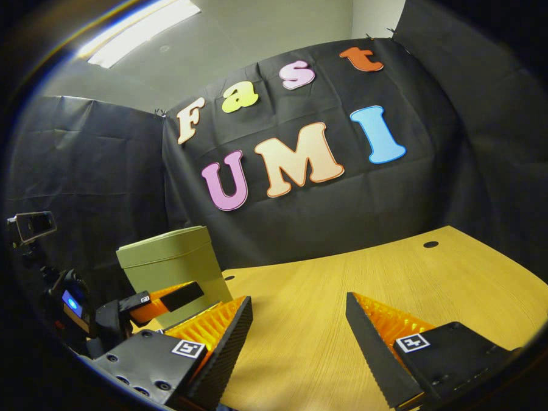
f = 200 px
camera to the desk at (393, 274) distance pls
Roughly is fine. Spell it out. Four hundred twenty-seven millimetres.
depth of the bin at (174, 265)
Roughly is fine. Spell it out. Three hundred eighteen millimetres.
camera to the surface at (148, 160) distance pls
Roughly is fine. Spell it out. One thousand seventy-one millimetres.
